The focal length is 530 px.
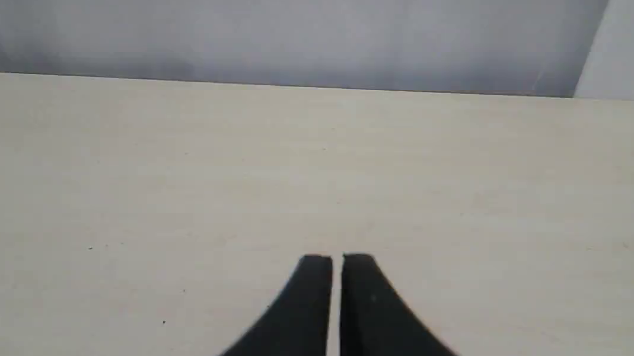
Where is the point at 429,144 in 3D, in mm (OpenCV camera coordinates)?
(120, -36, 565)

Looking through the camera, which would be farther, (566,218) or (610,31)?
(610,31)

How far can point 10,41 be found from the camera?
708 mm

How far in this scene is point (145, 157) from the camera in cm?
52.7

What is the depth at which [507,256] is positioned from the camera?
1.347 ft

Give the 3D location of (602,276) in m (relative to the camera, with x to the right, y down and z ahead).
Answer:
(0.212, 0.073, 0.393)

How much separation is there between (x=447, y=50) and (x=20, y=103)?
52.4 centimetres

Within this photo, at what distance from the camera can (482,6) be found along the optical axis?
65.7cm

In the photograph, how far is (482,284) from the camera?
38.3cm

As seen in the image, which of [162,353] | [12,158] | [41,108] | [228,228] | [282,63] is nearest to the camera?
[162,353]

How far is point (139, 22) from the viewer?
0.687m

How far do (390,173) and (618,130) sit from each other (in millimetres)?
294

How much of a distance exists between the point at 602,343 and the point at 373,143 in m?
0.292

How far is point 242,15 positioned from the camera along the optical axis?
2.218 ft

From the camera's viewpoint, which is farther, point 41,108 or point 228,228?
point 41,108

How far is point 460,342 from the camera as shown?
0.337m

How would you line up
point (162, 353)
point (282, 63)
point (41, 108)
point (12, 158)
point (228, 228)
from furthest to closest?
point (282, 63)
point (41, 108)
point (12, 158)
point (228, 228)
point (162, 353)

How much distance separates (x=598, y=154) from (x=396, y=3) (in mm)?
295

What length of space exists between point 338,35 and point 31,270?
45.4 cm

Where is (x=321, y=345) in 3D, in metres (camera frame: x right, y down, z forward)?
(0.001, 0.025, 0.078)

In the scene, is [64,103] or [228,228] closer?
[228,228]

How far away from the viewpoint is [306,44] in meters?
0.694

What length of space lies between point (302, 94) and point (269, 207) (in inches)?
9.85
